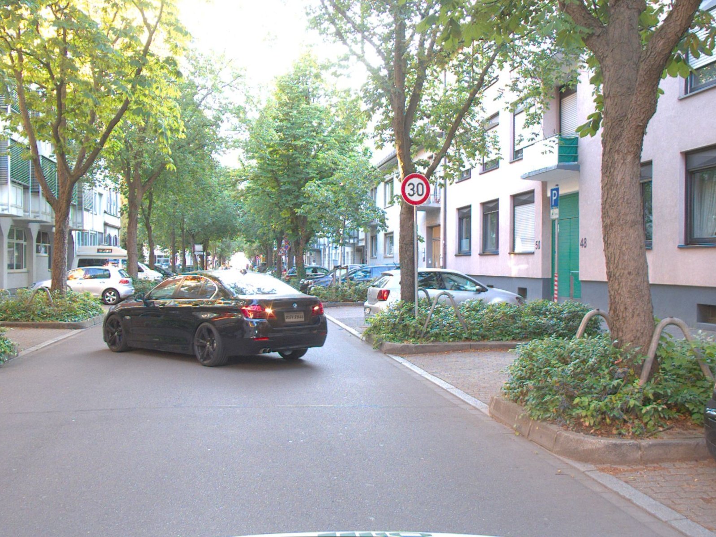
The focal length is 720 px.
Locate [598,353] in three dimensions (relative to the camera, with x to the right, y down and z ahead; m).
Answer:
(2.28, 0.77, 6.94)

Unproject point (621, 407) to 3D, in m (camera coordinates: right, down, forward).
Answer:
(2.20, 1.11, 6.09)

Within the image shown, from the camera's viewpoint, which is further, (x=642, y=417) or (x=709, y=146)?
(x=709, y=146)

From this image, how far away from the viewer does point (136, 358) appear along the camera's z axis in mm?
12237

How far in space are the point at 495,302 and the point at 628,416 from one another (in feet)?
30.5

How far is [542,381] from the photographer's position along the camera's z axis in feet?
22.5

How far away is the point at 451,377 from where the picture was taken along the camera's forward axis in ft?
33.6

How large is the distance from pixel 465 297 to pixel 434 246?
2005 cm

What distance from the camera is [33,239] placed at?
3668cm

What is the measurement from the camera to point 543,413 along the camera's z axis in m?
6.66

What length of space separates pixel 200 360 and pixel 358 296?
16550 mm

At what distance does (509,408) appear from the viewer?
24.1 ft

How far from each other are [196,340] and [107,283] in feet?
63.5

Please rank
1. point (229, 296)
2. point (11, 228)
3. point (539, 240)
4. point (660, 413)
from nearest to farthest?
1. point (660, 413)
2. point (229, 296)
3. point (539, 240)
4. point (11, 228)

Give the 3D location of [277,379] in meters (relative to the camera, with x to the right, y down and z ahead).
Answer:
(-1.12, 1.47, 9.98)

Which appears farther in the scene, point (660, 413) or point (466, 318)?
point (466, 318)

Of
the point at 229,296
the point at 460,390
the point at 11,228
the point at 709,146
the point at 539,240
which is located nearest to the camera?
the point at 460,390

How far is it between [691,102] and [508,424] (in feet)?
35.4

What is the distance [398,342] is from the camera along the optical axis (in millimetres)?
13199

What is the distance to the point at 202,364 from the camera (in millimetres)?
11221

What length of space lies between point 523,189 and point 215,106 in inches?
537

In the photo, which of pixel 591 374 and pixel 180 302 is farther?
pixel 180 302

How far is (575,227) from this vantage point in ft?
69.4
